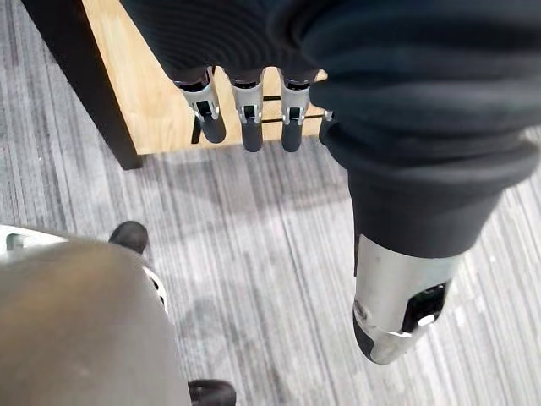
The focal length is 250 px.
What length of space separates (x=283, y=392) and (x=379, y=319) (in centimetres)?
58.9

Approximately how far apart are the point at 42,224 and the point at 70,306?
0.514 m

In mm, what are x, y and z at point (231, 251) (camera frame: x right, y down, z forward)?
(-105, 95, 574)

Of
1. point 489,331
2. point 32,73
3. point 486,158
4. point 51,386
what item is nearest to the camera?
point 486,158

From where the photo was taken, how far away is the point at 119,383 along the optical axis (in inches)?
4.13

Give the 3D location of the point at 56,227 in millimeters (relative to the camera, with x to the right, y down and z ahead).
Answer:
(-429, 36, 493)

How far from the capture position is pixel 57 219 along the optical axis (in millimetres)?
497

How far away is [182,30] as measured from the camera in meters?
0.064

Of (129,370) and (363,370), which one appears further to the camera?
(363,370)

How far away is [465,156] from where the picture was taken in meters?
0.053

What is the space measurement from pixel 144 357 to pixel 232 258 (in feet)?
1.479

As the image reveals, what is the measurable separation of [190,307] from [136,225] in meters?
0.203

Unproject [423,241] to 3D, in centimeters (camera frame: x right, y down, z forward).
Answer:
(4.2, 0.9, 7.3)

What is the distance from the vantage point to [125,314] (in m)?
0.135

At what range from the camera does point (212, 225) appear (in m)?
0.573

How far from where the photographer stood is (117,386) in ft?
0.339

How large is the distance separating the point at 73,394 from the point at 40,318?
3.5 cm

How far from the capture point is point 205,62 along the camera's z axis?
76 mm

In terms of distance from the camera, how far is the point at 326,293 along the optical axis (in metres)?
0.612

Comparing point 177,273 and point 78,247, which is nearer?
point 78,247

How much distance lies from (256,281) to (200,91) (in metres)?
0.507

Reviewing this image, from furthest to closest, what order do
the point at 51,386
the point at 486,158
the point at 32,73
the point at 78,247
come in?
the point at 32,73 > the point at 78,247 > the point at 51,386 > the point at 486,158

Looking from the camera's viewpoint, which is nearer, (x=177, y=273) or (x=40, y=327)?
(x=40, y=327)
